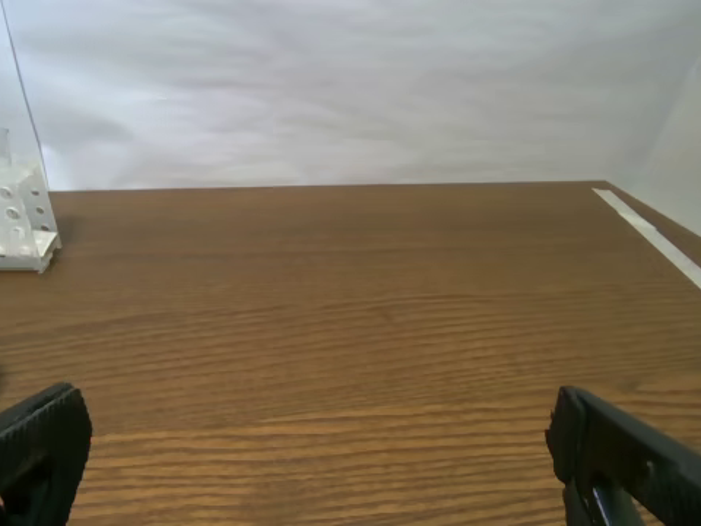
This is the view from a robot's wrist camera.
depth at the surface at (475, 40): 59 centimetres
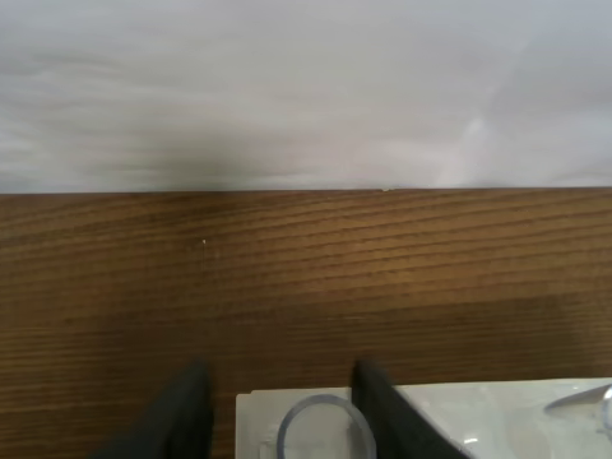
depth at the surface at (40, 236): 23 centimetres
